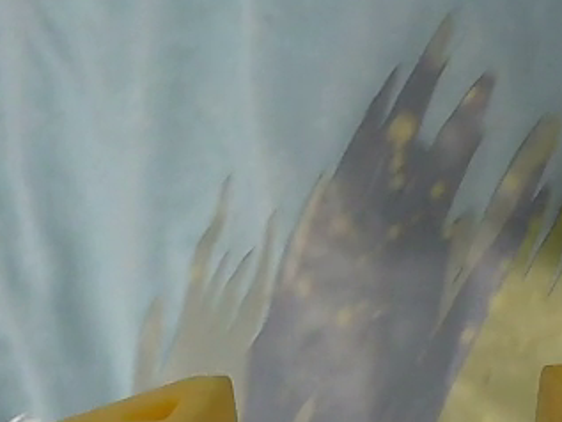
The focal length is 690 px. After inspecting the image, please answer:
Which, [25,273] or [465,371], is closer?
[465,371]

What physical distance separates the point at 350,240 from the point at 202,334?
54 millimetres

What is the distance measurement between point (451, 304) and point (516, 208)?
24 millimetres

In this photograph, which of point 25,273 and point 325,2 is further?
point 25,273

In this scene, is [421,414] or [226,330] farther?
[226,330]

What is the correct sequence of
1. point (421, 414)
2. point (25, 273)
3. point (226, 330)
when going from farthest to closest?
point (25, 273) → point (226, 330) → point (421, 414)

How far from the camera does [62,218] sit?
213 millimetres

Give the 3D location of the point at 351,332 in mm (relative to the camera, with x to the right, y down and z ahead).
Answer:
(16, 26, 152)

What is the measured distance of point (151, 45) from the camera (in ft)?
0.605

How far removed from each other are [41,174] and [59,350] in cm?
5.2

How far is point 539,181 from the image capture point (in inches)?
4.96

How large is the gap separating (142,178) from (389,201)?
0.076 metres

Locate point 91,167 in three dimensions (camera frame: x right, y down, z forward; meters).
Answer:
(-0.053, -0.013, 0.203)

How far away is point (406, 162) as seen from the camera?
14.1cm

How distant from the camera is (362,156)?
146 mm

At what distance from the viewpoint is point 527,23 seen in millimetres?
125

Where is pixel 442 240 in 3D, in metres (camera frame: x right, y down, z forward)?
(0.033, 0.006, 0.139)

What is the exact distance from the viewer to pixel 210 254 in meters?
0.179

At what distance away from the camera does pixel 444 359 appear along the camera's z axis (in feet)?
0.467

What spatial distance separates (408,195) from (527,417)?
0.049m

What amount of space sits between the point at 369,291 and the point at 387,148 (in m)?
0.031

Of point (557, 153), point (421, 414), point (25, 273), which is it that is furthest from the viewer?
point (25, 273)

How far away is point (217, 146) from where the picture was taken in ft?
0.573
